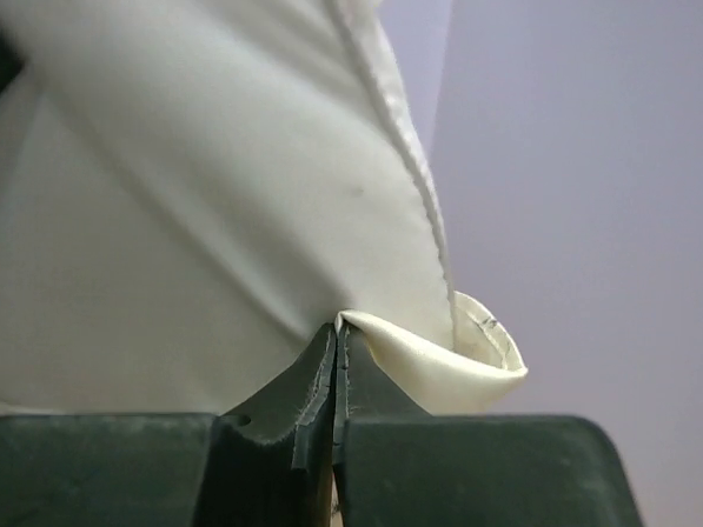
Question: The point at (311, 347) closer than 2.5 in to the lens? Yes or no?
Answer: no

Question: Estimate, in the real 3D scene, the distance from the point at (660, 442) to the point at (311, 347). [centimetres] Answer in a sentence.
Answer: The vector from the point at (660, 442) to the point at (311, 347) has a length of 50.3 cm.

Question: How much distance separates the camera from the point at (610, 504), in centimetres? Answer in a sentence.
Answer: The range from the camera to the point at (610, 504) is 3.0 cm.

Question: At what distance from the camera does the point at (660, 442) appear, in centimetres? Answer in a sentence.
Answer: The point at (660, 442) has a depth from the camera of 46.5 cm.

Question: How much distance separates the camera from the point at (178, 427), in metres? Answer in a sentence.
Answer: The camera sees the point at (178, 427) at a depth of 0.034 m.

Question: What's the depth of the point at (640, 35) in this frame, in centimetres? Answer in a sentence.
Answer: The point at (640, 35) is at a depth of 39.7 cm.

